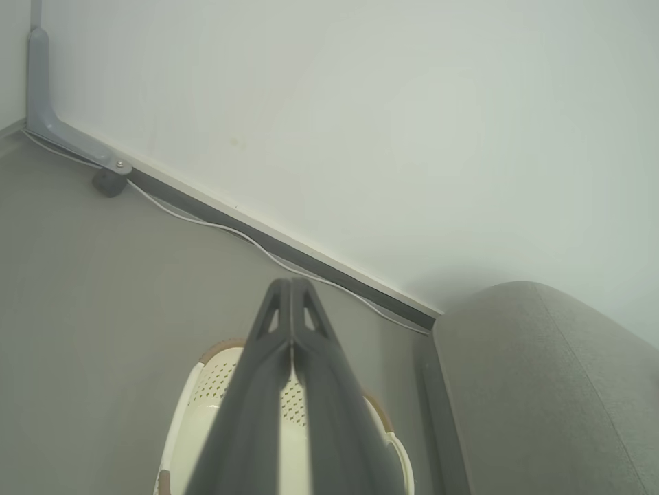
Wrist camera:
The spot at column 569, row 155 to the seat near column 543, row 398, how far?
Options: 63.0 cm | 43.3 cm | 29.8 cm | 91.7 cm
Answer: 43.3 cm
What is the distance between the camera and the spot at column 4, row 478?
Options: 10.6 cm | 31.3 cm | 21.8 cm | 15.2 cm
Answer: 31.3 cm
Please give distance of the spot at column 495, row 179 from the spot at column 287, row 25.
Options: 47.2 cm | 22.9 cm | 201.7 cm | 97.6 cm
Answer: 47.2 cm
